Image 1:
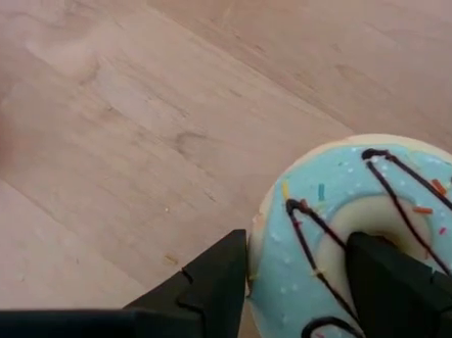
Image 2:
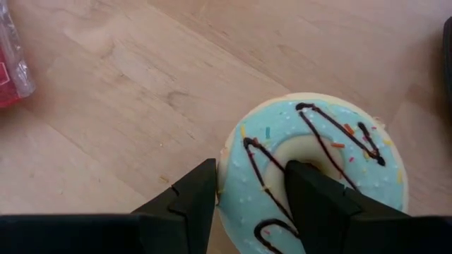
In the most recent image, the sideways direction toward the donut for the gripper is right.
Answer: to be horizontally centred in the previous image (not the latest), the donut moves left.
